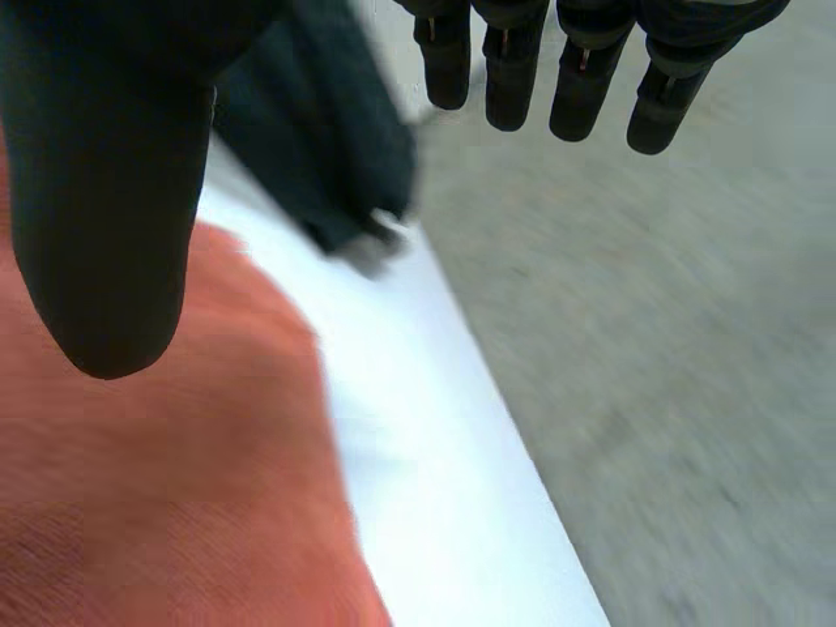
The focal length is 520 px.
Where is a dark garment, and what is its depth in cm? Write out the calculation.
Location: (306, 114)
Opposite edges: (261, 185), (381, 82)
Size in pixels = sqrt((381 - 261)^2 + (185 - 82)^2) = 158 px
Actual size: about 13.8 cm
Depth = focal length * actual size / size in pixels = 520 * 13.8 / 158 = 45.4 cm
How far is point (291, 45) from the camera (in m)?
0.411
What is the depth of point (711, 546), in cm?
50.3
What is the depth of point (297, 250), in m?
0.406
